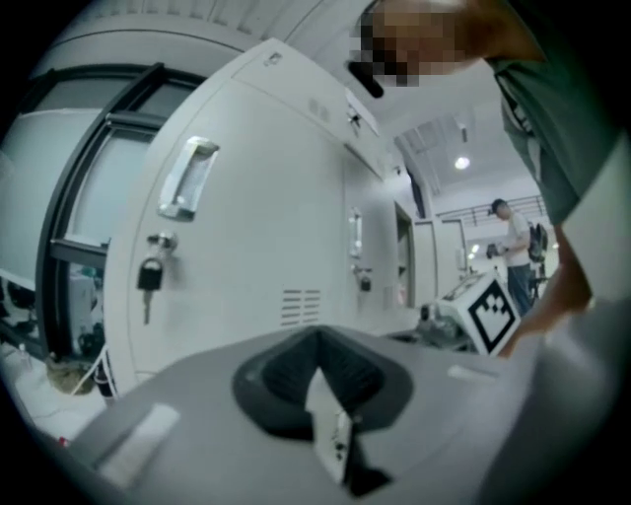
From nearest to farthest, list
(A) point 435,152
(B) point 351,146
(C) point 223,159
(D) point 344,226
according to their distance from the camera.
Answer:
(C) point 223,159 → (D) point 344,226 → (B) point 351,146 → (A) point 435,152

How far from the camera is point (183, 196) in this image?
4.73 inches

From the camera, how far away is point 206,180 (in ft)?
0.445

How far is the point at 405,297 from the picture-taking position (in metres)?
0.629

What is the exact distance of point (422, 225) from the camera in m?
0.624

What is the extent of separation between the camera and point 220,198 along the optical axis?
14.6 cm

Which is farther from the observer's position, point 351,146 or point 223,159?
point 351,146

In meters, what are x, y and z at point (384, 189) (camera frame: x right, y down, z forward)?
(0.222, -0.204, 0.443)

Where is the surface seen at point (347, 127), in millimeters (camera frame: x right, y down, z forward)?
(89, -360, 350)

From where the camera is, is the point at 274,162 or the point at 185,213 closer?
the point at 185,213

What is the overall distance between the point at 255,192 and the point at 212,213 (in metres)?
0.060

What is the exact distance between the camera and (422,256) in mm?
607

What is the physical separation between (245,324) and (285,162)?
23.3 centimetres

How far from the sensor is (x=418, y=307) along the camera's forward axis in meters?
0.572

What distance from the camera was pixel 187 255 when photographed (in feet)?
0.399

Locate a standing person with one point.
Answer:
(516, 247)

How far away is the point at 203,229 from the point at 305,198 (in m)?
0.150

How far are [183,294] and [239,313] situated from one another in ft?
0.205
